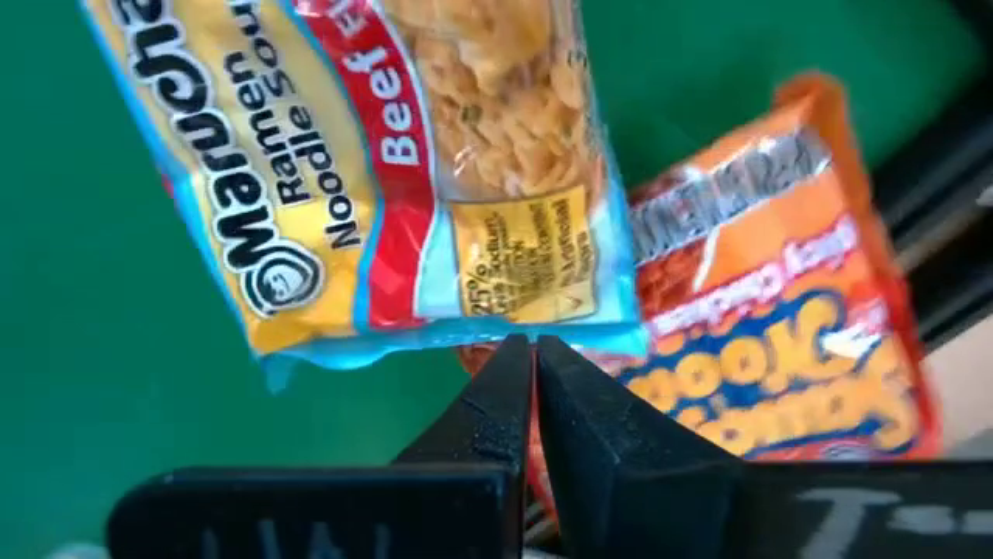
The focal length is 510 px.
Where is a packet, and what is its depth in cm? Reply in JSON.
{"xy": [370, 129], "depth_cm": 11.3}
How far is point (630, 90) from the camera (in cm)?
14.8
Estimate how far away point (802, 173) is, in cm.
13.1
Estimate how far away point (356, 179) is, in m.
0.122
